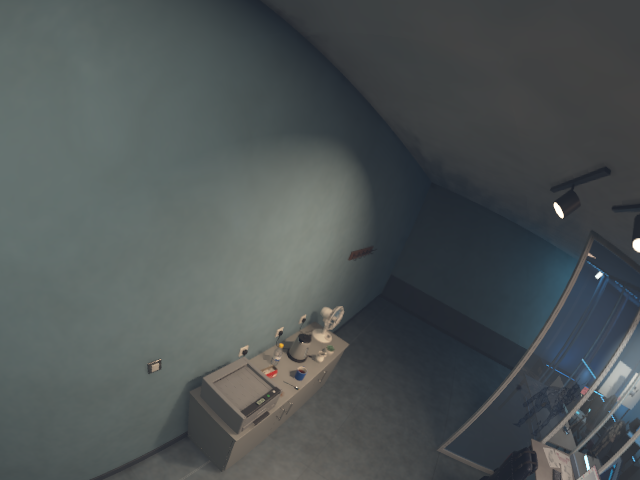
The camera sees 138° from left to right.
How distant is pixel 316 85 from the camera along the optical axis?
3.776 feet

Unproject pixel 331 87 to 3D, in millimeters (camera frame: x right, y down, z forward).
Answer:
(61, -809, 1246)

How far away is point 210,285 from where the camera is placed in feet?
3.951

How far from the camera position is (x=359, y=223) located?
99.73 inches

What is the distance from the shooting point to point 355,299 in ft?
13.004

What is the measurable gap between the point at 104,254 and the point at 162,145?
411 millimetres

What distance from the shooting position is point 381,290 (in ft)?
19.032

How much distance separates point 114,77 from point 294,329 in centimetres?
235.9

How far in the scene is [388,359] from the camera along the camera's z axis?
12.152ft

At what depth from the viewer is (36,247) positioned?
45.0 centimetres

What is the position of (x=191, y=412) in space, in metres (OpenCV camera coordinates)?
(-0.906, 1.216, 1.438)

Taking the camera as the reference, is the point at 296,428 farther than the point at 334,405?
No

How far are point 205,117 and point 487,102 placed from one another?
1089 mm

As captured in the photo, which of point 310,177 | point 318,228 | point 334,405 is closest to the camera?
point 310,177

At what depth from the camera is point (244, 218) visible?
1.206m

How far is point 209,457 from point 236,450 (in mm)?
432

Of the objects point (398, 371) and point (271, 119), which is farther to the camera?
point (398, 371)

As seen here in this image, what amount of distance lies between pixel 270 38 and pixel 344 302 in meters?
3.173

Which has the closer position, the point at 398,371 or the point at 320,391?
the point at 320,391

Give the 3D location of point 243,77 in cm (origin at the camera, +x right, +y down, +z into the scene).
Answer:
(-28.2, -59.8, 82.1)

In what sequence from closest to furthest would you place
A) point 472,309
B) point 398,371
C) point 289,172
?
point 289,172 → point 398,371 → point 472,309

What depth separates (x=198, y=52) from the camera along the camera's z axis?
0.630 meters

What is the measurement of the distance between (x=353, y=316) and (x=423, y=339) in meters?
1.559
